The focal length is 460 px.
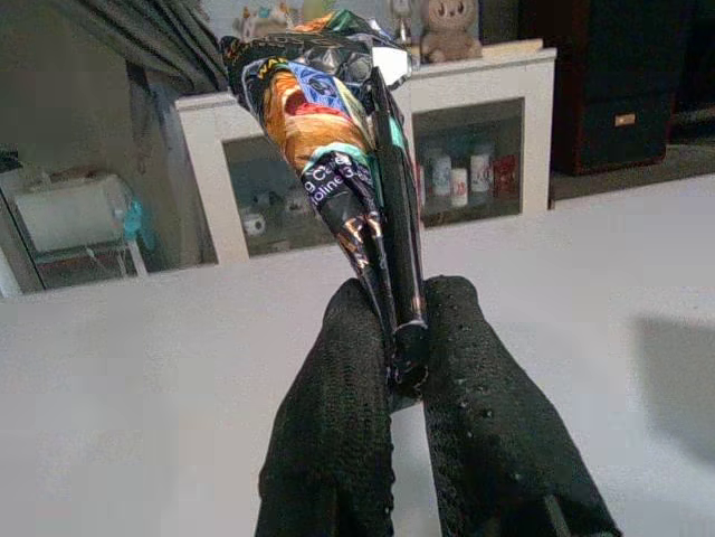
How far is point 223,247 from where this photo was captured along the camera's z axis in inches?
34.84

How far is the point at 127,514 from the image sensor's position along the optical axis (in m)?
0.23

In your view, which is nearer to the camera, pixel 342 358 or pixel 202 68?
pixel 342 358

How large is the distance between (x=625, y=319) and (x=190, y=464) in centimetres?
29.9

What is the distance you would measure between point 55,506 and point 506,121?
925mm

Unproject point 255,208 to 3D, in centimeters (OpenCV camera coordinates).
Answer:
(-20.9, -11.3, 90.0)

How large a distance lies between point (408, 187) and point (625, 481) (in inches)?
7.34

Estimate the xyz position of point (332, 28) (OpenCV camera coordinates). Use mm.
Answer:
(-9, -78, 150)

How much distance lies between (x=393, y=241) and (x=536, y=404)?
0.04m

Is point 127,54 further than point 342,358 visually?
Yes

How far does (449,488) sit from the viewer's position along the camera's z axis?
0.07 meters

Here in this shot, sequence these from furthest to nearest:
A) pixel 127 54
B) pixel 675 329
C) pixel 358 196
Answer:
1. pixel 127 54
2. pixel 675 329
3. pixel 358 196

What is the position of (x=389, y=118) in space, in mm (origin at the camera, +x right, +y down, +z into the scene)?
(7, -37, 114)

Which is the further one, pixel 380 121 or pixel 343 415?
pixel 380 121

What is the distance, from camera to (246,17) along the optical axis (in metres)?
0.94

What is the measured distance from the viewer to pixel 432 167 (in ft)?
3.14

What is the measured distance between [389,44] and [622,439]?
21.2cm

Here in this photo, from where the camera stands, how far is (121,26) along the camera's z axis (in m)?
0.95

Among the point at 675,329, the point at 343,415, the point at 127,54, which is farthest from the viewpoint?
the point at 127,54

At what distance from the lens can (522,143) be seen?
91.5 cm

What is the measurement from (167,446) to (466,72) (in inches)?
31.97

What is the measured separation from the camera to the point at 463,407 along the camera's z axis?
64 mm

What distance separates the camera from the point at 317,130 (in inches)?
4.12
